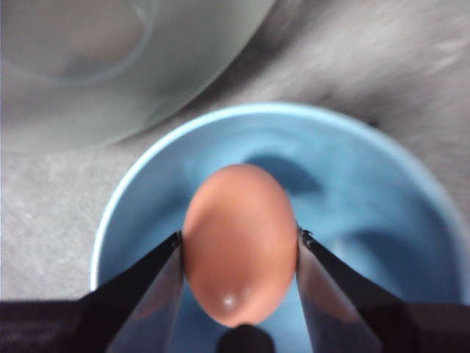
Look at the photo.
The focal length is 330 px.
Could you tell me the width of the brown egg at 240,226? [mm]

41 mm

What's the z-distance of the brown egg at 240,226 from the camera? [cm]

11.0 cm

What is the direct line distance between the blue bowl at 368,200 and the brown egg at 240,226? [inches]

2.1 in

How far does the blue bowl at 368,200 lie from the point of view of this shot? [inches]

5.1 in

